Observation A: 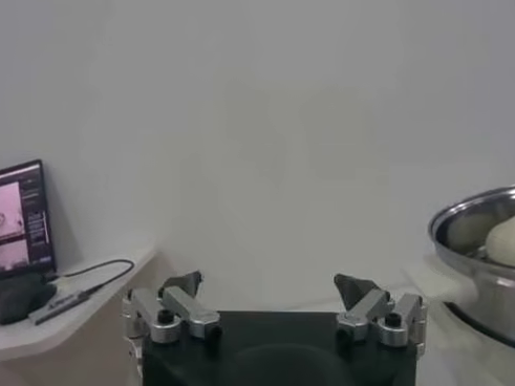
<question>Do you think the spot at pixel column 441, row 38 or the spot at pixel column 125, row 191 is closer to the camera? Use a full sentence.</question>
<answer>Between the spot at pixel column 441, row 38 and the spot at pixel column 125, row 191, the lens is nearest to the spot at pixel column 441, row 38.</answer>
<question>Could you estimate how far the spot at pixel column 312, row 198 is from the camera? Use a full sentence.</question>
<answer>The distance from the camera to the spot at pixel column 312, row 198 comes out to 713mm.</answer>
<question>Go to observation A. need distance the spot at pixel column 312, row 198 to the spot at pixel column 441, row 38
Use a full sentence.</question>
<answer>The spot at pixel column 312, row 198 and the spot at pixel column 441, row 38 sit about 384mm from each other.</answer>
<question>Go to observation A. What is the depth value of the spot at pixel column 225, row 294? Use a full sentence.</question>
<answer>The range from the camera to the spot at pixel column 225, row 294 is 766mm.</answer>
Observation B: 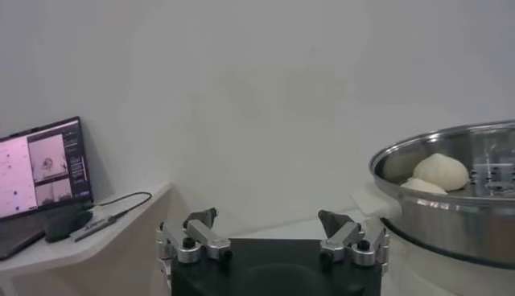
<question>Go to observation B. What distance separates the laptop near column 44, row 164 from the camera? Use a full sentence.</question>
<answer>In camera coordinates, the laptop near column 44, row 164 has a depth of 761mm.</answer>
